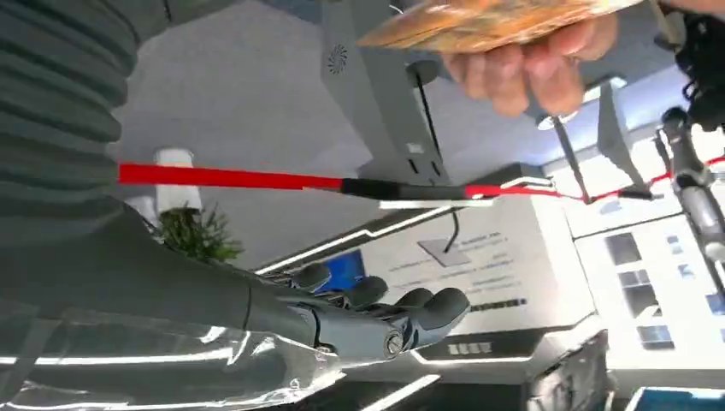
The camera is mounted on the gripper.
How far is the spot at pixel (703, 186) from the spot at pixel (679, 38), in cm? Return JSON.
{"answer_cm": 57.9}
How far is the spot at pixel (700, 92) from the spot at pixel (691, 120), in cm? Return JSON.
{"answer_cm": 10.0}
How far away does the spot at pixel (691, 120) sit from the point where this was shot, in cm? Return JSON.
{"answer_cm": 138.1}
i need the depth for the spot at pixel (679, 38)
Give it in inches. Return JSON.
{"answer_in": 56.0}
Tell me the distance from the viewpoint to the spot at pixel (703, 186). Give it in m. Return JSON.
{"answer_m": 1.427}
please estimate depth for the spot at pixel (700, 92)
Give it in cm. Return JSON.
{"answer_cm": 136.3}
